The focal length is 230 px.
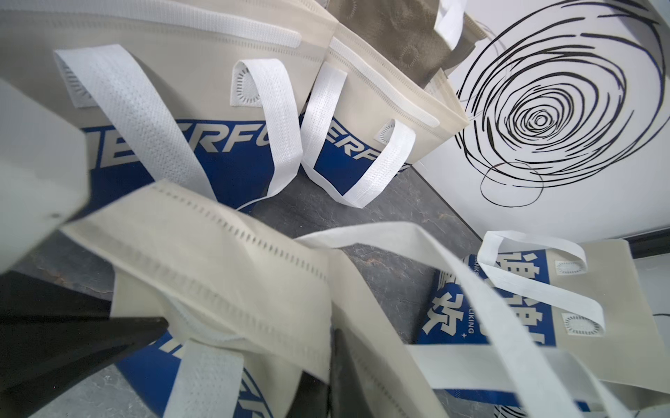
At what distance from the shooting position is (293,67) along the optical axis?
17.8 cm

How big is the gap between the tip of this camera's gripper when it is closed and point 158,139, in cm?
13.1

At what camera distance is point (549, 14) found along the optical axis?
14.98 inches

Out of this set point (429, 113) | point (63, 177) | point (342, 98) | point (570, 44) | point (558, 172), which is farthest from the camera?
point (558, 172)

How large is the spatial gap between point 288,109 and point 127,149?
0.376ft

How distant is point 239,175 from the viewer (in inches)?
9.62

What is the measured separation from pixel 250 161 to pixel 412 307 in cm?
37.8

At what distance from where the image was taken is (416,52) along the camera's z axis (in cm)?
22.1

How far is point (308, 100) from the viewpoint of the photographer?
221 millimetres

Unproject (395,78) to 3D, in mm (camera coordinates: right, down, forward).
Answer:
(62, -111, 215)

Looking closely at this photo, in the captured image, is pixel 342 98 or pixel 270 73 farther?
pixel 342 98

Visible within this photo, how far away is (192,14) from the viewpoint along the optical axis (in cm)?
12.6

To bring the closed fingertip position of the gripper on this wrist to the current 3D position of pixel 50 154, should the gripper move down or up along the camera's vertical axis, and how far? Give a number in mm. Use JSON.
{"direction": "up", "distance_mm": 62}

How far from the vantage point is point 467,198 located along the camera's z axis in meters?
0.625

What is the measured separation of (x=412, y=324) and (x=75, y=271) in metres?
0.474

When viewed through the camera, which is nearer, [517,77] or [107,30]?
[107,30]

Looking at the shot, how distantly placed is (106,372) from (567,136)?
77.6 centimetres

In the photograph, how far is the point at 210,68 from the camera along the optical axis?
15.2cm

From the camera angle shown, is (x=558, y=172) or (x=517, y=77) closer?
(x=517, y=77)

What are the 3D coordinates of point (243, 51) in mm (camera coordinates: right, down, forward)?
(-56, -97, 154)

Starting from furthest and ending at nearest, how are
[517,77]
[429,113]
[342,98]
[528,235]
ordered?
[517,77] > [528,235] > [342,98] > [429,113]

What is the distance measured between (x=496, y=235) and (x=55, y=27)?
465 millimetres

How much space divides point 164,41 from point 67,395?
301 mm

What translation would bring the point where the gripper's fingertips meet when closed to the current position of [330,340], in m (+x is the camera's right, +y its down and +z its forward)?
(0.000, -0.006, -0.012)

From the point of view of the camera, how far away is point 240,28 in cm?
14.3

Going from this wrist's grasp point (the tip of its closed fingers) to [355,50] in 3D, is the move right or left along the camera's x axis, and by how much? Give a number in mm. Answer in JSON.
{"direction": "right", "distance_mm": 25}

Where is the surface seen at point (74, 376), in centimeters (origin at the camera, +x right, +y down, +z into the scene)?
(-11.7, 7.2, 10.8)
